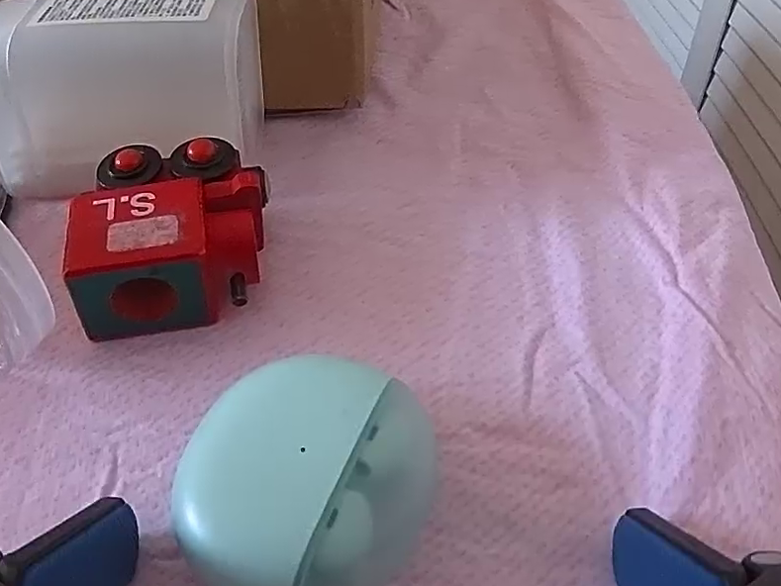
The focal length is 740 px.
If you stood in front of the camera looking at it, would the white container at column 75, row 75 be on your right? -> Yes.
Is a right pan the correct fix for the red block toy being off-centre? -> No.
